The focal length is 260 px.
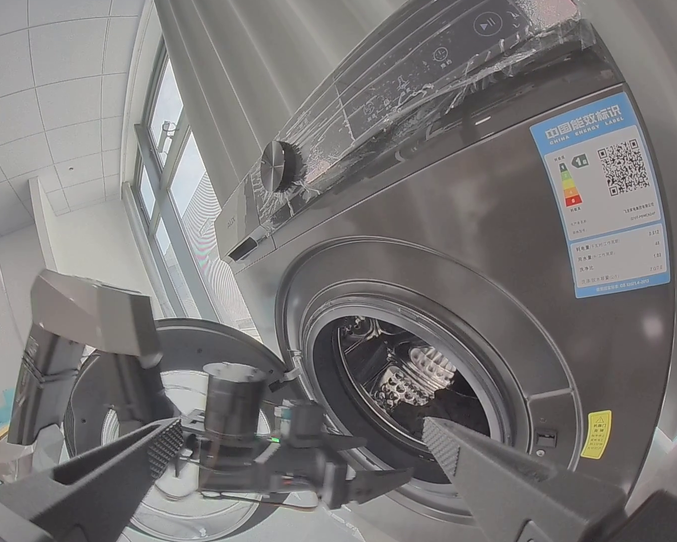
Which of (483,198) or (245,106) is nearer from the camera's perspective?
(483,198)

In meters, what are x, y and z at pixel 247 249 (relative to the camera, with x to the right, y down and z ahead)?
(-0.148, -0.038, 0.413)

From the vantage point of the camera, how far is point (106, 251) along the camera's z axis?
109.50 inches

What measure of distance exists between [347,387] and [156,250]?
3.77 meters

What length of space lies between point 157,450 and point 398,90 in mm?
242

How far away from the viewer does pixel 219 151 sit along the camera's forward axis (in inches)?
40.68

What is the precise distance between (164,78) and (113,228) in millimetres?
2397

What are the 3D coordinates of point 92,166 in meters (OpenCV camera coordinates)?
(-2.972, -1.376, 2.250)

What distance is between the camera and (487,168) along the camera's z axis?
156 mm

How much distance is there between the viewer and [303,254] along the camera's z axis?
31.8 cm

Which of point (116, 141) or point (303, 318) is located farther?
point (116, 141)

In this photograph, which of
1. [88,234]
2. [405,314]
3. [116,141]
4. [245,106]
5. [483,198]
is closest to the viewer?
[483,198]

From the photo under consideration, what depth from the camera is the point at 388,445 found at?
40.7 centimetres

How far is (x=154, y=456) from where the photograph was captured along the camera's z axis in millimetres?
60

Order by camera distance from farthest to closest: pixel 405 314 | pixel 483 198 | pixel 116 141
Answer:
pixel 116 141 > pixel 405 314 > pixel 483 198

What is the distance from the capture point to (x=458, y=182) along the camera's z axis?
172mm

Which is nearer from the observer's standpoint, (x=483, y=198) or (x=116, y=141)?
(x=483, y=198)

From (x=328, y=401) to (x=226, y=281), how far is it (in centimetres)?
194.1

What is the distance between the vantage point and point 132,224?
307.7 centimetres

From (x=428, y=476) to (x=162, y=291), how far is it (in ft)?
12.38

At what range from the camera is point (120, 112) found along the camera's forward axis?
1.91 metres

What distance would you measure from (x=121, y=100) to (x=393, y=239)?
10.372ft

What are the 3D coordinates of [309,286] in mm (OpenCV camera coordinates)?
(-39, 21, 349)
